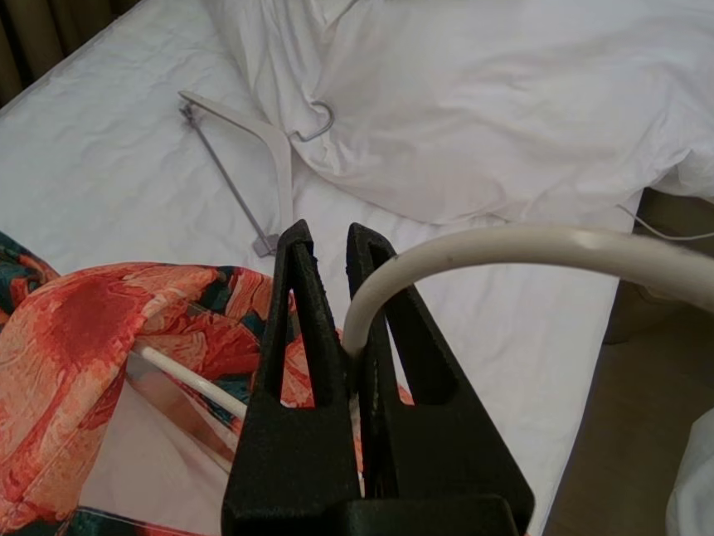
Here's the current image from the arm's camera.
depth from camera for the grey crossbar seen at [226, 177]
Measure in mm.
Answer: Roughly 997 mm from the viewpoint.
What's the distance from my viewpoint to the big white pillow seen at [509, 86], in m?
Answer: It's roughly 0.912 m from the lens.
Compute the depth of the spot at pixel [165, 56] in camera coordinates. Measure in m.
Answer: Maybe 1.110 m.
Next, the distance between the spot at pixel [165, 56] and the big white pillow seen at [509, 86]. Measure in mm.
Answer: roughly 710 mm
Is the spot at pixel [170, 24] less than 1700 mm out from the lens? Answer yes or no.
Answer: Yes.
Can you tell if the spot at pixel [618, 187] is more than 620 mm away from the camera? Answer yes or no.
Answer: Yes.
